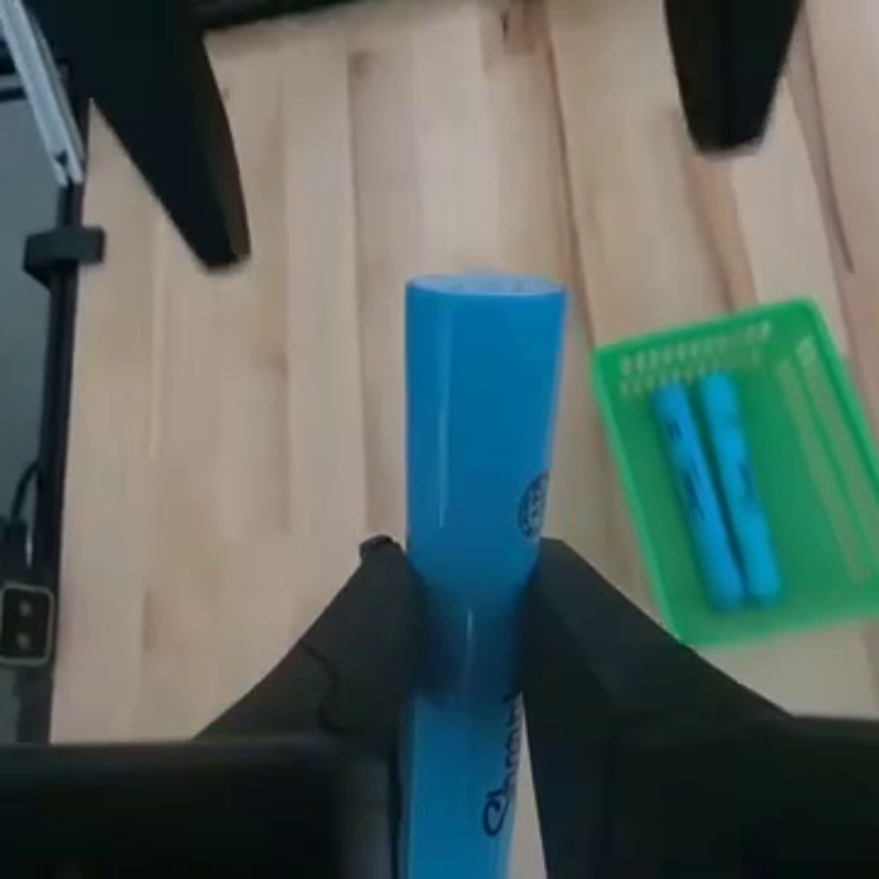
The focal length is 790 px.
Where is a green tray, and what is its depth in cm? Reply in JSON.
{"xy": [765, 465], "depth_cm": 41.2}
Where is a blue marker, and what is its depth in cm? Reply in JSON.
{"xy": [477, 465], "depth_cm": 8.5}
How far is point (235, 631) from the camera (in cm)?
45.2
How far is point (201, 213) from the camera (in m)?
0.083
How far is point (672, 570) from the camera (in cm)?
40.9
